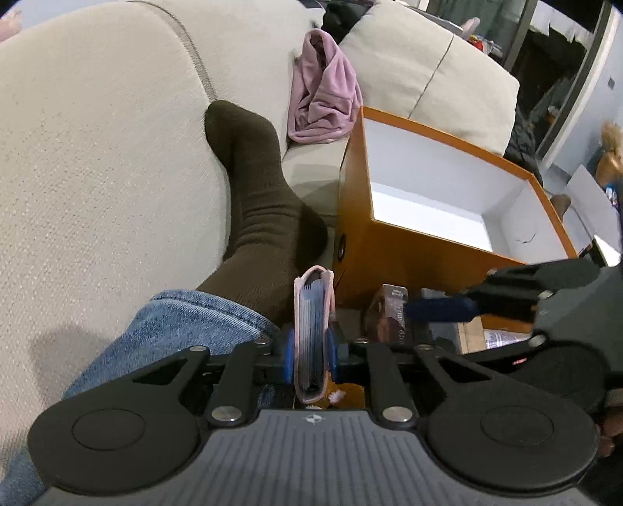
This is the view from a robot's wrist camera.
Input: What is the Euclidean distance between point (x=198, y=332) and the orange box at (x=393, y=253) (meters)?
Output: 0.155 m
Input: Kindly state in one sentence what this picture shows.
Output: The picture shows a black gripper grasping a slim pink-edged item near a person's socked foot and an open orange box by a pale sofa.
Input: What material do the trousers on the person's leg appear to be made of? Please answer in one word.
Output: Denim
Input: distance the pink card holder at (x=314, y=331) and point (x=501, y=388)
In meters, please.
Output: 0.087 m
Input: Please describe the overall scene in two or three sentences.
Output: A black gripper holds a slim pink-edged object with layered contents in front of a light-coloured sofa. A person's leg, in blue jeans and a dark brown sock, rests against the sofa beside an open orange box with a white interior. A crumpled pink cloth lies on the sofa behind the box, and more of the room is visible in the upper right.
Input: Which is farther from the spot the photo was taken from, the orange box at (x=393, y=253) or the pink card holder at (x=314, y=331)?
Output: the orange box
